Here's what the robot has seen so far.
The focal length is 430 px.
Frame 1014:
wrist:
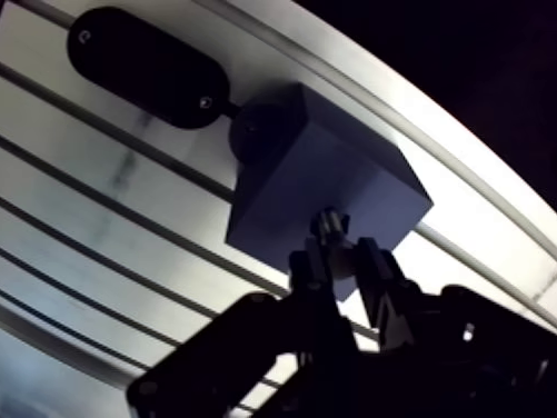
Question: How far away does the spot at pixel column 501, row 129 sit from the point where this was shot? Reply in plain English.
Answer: The spot at pixel column 501, row 129 sits about 25.3 cm away.

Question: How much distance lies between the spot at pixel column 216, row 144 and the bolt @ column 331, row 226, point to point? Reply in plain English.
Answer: Approximately 10.3 cm.

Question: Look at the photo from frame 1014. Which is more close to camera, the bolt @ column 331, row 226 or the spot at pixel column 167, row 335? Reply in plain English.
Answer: The bolt @ column 331, row 226 is nearer.

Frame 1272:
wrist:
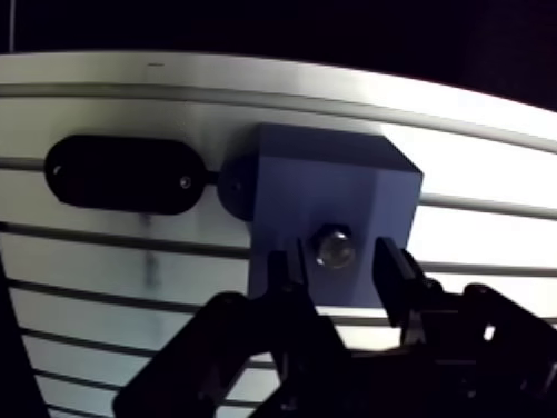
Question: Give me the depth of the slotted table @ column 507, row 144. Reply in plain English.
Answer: Roughly 25.1 cm from the viewpoint.

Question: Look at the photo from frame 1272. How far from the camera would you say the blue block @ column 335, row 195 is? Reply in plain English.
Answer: It's about 18.7 cm away.

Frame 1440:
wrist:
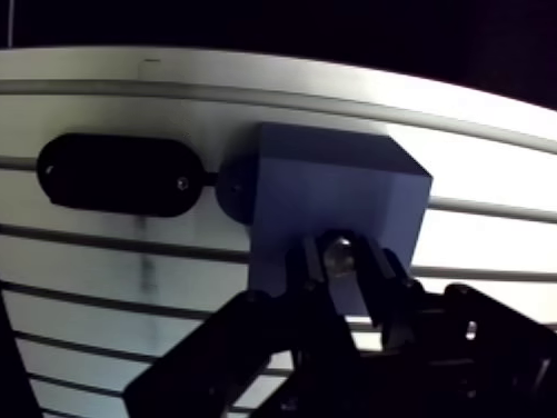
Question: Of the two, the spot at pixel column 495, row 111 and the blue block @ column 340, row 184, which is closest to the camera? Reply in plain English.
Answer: Going with the blue block @ column 340, row 184.

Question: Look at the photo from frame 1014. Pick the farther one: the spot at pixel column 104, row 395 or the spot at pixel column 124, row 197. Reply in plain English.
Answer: That's the spot at pixel column 104, row 395.

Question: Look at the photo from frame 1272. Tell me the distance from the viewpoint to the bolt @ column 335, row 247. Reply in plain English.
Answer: About 18.7 cm from the camera.

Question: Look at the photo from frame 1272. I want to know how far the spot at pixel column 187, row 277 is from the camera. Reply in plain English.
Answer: I'd say 28.3 cm.

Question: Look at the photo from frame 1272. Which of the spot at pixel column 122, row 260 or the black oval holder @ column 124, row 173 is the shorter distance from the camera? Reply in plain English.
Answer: The black oval holder @ column 124, row 173 sits closer.

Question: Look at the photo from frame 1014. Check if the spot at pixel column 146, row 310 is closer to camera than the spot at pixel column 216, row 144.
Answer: No

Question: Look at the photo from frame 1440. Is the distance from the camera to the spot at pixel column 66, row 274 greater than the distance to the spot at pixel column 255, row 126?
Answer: Yes

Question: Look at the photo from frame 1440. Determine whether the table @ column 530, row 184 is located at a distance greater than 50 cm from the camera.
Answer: No

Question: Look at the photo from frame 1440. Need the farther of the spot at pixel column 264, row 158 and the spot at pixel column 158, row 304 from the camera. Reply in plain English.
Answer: The spot at pixel column 158, row 304 is further.

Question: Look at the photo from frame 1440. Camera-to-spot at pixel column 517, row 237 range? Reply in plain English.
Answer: Around 26.7 cm.

